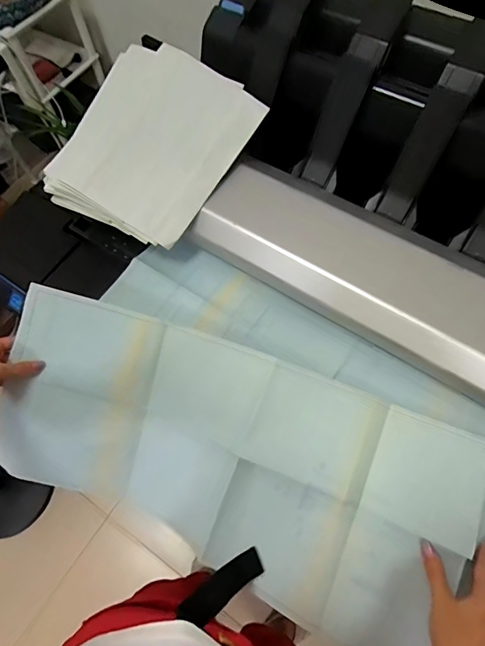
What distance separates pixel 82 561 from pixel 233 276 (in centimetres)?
120.6

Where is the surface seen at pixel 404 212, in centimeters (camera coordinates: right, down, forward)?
(28.2, -19.3, 71.6)

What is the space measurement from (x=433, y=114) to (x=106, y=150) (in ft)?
1.712

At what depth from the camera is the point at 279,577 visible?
21.14 inches

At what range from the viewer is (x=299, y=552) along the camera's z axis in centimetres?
53.6

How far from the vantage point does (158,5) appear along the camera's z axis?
1.211m

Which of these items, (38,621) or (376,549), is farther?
(38,621)

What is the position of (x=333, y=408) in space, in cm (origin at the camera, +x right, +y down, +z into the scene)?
(12.3, 11.5, 55.7)

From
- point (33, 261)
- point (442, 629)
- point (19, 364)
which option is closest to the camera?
point (442, 629)

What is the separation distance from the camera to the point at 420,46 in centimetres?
64.3

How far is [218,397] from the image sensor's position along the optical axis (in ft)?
1.986

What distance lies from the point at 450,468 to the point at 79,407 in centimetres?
54.0

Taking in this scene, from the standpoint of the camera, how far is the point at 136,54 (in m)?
0.704

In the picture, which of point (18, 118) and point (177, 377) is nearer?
point (177, 377)

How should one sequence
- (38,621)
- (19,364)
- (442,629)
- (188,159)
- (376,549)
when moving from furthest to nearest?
(38,621) → (188,159) → (19,364) → (376,549) → (442,629)

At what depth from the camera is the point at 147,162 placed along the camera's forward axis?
682 mm

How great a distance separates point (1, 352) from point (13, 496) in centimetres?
101.4

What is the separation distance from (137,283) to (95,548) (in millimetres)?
1093

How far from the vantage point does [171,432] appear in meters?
0.627

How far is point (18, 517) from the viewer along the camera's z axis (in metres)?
1.376

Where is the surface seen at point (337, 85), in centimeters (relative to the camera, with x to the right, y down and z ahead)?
(16.1, -40.3, 69.8)

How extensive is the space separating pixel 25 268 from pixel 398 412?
1034 millimetres

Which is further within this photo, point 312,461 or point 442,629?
point 312,461
